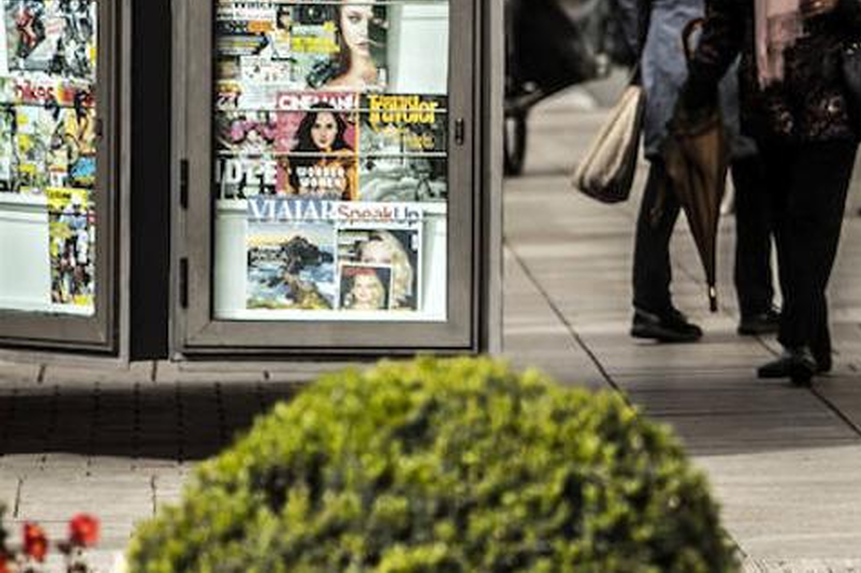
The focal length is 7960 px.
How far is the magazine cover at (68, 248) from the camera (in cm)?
1978.1
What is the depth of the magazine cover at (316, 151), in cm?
1996.9
